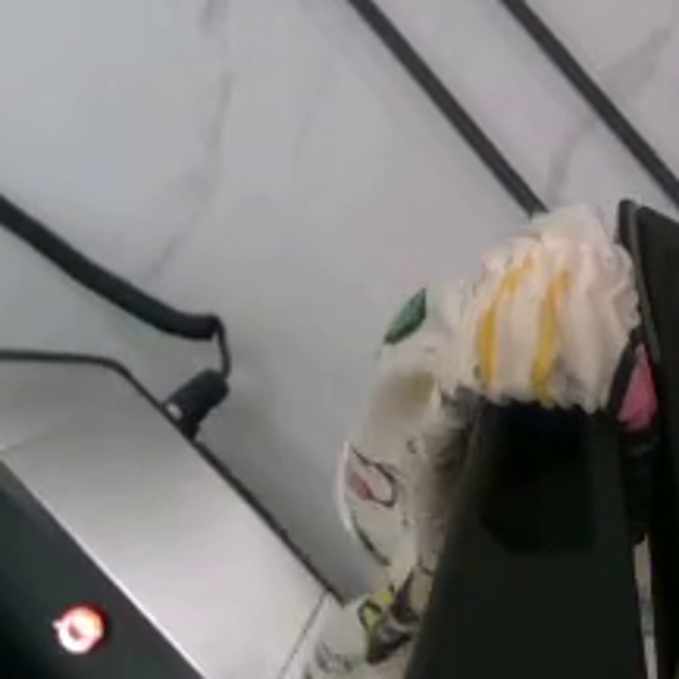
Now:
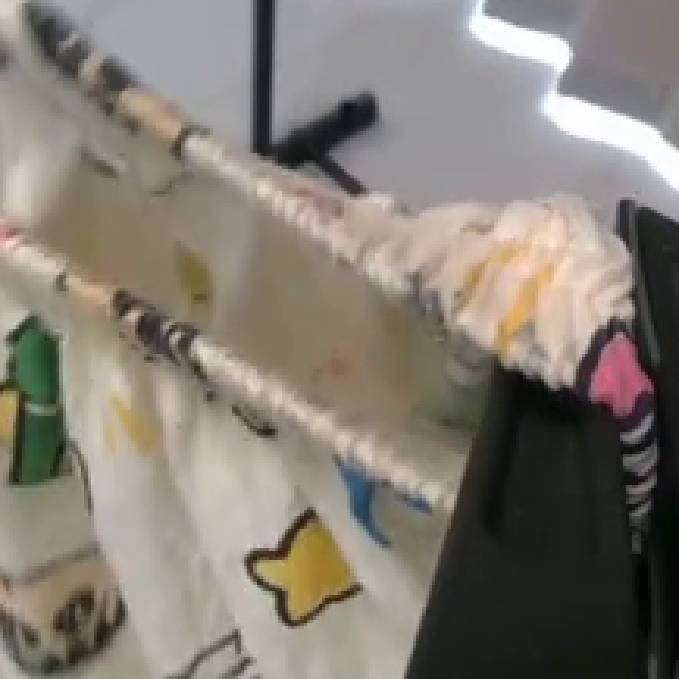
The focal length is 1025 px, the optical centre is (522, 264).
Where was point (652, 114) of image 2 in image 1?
out of view
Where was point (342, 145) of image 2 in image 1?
out of view
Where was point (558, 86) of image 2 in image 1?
out of view
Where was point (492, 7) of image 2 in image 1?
out of view
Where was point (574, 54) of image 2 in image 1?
out of view
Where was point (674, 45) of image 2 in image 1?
out of view
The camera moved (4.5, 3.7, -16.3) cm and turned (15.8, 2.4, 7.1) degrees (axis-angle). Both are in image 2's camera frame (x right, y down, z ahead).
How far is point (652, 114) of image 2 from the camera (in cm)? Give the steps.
Same point in image 1: out of view, so can't triangulate
Estimated depth ≈ 154.3 cm
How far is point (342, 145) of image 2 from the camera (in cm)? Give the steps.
Same point in image 1: out of view, so can't triangulate
Estimated depth ≈ 143.4 cm
